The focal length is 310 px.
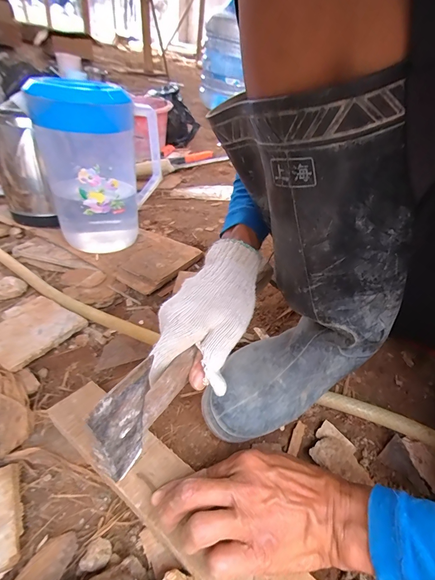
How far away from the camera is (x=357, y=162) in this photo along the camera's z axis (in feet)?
0.611

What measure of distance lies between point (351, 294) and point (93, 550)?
1.044 ft

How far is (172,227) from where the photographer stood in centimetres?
73.7

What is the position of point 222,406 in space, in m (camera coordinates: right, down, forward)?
(0.006, 0.126, 0.326)

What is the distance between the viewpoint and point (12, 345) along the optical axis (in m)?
0.440

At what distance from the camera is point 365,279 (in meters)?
0.251

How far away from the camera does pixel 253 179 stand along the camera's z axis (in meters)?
0.283

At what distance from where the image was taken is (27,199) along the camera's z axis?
787mm

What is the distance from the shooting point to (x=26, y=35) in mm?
2075

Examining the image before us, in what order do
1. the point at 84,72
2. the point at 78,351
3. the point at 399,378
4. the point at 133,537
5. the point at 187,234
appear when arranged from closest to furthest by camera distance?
the point at 133,537
the point at 399,378
the point at 78,351
the point at 187,234
the point at 84,72

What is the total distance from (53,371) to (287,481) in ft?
1.100

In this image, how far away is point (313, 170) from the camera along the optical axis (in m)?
0.196

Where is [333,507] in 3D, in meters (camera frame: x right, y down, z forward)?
(0.090, 0.168, 0.225)

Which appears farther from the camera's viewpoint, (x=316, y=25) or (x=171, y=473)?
(x=171, y=473)

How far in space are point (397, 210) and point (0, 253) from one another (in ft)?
2.216

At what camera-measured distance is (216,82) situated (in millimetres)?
1466

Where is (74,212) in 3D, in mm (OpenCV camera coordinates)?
(-292, -158, 667)

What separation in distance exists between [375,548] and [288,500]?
0.063m

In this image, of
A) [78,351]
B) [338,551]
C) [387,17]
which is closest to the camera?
[387,17]

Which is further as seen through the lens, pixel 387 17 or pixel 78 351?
pixel 78 351

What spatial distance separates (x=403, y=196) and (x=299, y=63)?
0.107 meters

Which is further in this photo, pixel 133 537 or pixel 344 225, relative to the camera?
pixel 133 537

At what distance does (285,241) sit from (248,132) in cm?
8.7
